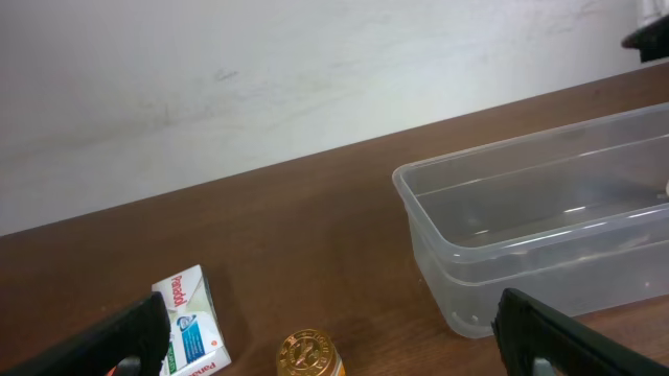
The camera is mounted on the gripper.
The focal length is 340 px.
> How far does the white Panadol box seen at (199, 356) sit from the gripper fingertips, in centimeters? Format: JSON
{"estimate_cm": 22.3}
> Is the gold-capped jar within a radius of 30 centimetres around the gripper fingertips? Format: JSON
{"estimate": true}
